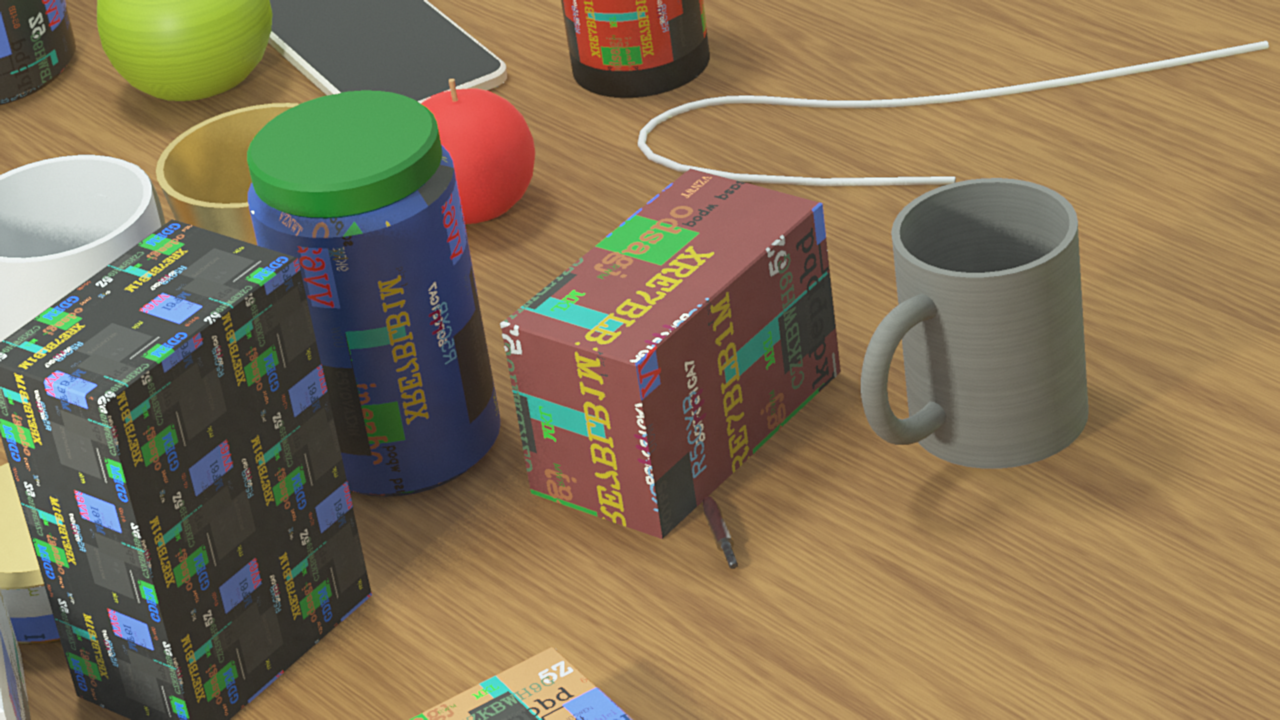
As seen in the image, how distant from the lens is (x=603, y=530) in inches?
47.77

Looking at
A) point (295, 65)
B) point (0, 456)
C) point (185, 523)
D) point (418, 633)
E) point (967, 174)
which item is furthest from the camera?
point (295, 65)

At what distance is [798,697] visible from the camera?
3.667 feet

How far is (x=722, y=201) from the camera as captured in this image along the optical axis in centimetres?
124.5

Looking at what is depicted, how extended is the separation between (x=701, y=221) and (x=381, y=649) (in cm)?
21.1

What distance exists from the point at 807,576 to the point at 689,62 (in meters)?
0.389

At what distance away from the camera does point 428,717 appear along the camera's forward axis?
1091mm

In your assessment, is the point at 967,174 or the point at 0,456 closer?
the point at 0,456

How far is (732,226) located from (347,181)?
15.7 centimetres

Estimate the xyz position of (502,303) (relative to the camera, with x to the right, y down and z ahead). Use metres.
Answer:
(-0.059, -0.024, 1.356)

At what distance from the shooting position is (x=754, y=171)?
1421 millimetres

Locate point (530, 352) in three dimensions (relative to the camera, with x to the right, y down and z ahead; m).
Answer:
(-0.041, -0.003, 1.191)

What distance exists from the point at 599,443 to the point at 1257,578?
24.9 cm

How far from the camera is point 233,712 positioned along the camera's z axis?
1.147 metres

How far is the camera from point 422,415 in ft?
4.014

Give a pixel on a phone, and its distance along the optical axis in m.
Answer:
[381,47], 1.547 m

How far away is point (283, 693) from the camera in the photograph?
1.156 metres

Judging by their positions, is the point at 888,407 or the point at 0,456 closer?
the point at 888,407
